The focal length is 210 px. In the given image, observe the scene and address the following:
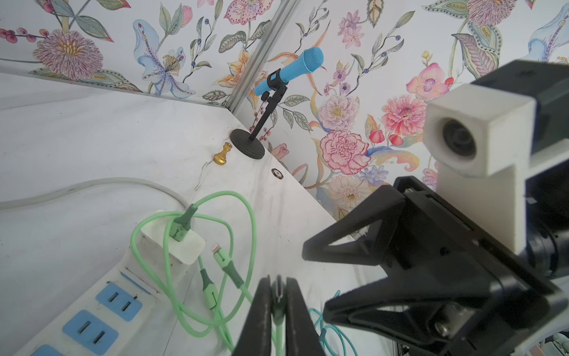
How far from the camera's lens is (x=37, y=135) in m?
0.249

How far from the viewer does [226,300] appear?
264 mm

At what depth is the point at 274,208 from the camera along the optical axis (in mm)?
481

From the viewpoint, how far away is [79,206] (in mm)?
228

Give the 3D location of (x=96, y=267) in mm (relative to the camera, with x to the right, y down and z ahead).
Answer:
(-184, 81, 203)

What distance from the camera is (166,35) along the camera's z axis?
0.456 metres

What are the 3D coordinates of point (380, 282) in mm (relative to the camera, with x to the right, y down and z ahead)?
(51, 52, 114)

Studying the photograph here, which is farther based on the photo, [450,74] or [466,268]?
[450,74]

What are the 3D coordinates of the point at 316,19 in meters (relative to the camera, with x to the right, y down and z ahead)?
(0.100, -0.464, 0.648)

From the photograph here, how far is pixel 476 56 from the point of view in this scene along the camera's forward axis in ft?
1.719

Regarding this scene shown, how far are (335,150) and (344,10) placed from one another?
38.7 cm

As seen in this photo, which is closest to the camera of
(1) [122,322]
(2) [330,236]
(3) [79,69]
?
(2) [330,236]

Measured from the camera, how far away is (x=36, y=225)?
0.194 metres

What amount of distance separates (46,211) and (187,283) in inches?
6.14

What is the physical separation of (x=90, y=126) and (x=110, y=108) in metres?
0.071

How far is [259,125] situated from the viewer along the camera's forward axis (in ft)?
1.941

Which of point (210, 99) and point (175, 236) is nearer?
point (175, 236)

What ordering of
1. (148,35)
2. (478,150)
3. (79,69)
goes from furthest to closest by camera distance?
(148,35) → (79,69) → (478,150)

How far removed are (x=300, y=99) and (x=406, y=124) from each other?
32.9 cm

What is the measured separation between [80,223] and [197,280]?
13.6 cm

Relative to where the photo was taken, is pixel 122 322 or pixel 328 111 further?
pixel 328 111

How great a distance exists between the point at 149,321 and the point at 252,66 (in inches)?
28.61

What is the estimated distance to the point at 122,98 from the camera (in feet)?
1.314
